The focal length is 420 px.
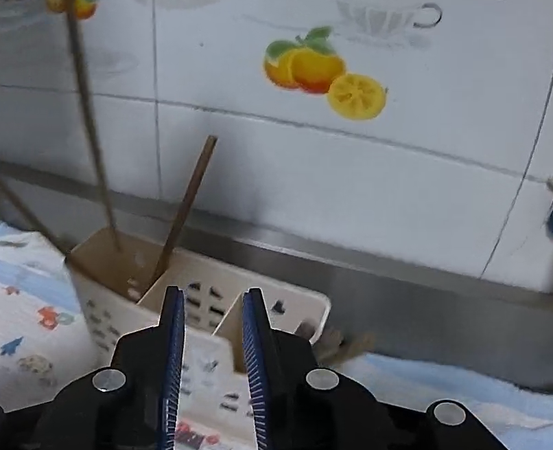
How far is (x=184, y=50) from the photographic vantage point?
12.84 inches

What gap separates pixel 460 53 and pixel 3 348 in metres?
0.50

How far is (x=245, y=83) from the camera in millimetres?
331

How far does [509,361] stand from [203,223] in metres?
0.36

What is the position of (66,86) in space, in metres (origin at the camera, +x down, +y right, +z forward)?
(-0.140, -0.210, 0.375)

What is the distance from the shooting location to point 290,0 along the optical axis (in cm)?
28.3

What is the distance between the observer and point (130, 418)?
0.237 ft

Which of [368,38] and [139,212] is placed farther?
[139,212]

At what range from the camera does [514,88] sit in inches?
10.80

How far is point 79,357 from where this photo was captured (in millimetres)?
379

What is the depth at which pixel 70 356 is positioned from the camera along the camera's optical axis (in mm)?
378

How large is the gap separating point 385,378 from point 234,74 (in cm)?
32.1

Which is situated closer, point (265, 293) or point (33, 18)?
point (265, 293)

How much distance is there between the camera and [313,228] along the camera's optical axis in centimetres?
39.4

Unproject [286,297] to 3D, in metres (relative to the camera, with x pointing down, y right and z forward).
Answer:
(0.053, 0.008, 0.307)

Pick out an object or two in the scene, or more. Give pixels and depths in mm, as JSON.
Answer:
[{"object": "holder", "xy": [278, 304], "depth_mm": 313}]

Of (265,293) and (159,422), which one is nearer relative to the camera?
(159,422)

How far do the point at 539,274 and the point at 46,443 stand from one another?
418 mm
